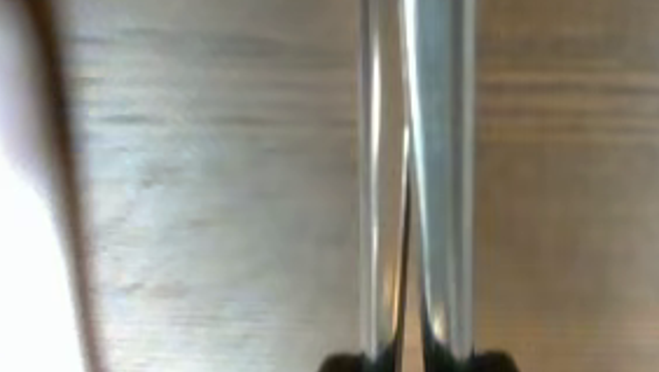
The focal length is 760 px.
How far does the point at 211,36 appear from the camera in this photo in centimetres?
7.9

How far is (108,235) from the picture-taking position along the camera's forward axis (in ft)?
0.33

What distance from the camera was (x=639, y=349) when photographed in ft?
0.33

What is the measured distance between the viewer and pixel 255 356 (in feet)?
0.38

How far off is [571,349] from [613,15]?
52 millimetres

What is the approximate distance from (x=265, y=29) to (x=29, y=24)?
0.079 ft

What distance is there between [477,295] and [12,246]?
0.192 ft

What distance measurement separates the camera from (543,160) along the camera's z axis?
0.08 m

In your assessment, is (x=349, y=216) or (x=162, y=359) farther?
(x=162, y=359)

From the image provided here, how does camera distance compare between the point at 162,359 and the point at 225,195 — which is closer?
the point at 225,195

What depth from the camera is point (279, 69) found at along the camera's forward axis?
0.08 m

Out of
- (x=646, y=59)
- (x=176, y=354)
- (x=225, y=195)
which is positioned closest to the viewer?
(x=646, y=59)

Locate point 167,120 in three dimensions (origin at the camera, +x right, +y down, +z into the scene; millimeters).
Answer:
(-18, -7, 88)

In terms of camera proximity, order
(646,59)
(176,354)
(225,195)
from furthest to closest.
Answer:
(176,354)
(225,195)
(646,59)

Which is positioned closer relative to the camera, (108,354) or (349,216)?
(349,216)

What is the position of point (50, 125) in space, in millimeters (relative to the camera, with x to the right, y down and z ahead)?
(-31, -7, 89)

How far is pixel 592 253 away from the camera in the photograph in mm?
90

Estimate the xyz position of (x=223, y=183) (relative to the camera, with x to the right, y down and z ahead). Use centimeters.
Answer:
(-1.2, 0.0, 9.3)

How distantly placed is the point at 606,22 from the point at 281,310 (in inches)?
2.33

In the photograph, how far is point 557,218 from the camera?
0.09 meters

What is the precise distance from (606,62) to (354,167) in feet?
0.10

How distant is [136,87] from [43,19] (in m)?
0.01

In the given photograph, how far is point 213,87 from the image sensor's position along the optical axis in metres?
0.08
